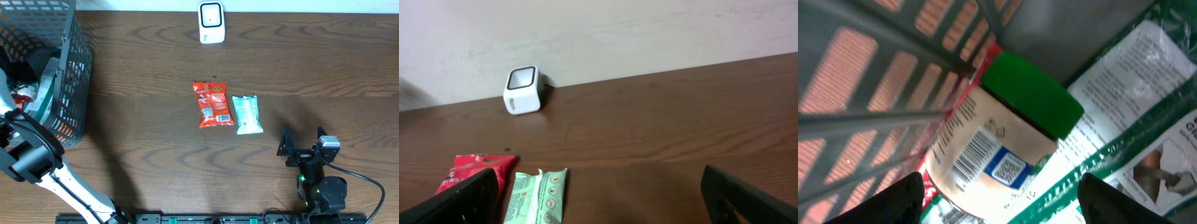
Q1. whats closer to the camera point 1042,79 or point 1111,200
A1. That's point 1111,200.

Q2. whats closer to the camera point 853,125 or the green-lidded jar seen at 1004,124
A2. That's point 853,125.

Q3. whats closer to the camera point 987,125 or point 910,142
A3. That's point 987,125.

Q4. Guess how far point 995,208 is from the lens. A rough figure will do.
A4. Looks like 4 inches.

